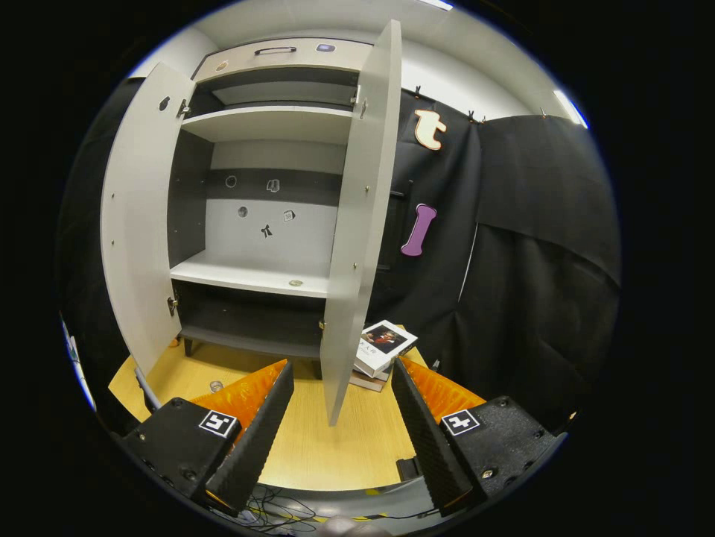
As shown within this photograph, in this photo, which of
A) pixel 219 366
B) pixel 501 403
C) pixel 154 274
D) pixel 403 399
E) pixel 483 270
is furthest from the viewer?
pixel 483 270

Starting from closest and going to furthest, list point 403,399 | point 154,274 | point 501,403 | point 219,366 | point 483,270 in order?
1. point 501,403
2. point 403,399
3. point 154,274
4. point 219,366
5. point 483,270

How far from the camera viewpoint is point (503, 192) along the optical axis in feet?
2.754

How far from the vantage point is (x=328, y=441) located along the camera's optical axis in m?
0.370

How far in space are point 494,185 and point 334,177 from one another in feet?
2.753

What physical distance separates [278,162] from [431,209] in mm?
740

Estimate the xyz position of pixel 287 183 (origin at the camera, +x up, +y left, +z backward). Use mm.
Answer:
(294, 204, -610)

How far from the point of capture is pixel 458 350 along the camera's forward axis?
1.084 m

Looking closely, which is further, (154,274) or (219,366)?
(219,366)

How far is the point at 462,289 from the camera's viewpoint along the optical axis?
3.761ft

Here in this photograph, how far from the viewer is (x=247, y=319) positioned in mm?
598

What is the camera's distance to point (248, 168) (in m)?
0.572

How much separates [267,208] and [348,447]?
0.781 meters

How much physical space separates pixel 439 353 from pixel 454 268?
61.6 cm

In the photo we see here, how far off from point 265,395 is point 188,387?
613 mm

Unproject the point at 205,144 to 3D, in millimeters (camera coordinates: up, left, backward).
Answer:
(459, 448, -449)

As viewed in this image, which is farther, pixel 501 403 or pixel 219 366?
pixel 219 366

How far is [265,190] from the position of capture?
1.987ft

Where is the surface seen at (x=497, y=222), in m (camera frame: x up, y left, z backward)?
(0.265, -0.682, -0.895)

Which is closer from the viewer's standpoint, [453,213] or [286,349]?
[286,349]

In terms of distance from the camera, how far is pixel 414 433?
0.261 ft

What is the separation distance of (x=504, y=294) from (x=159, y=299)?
49.62 inches

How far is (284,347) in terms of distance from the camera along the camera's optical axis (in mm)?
520
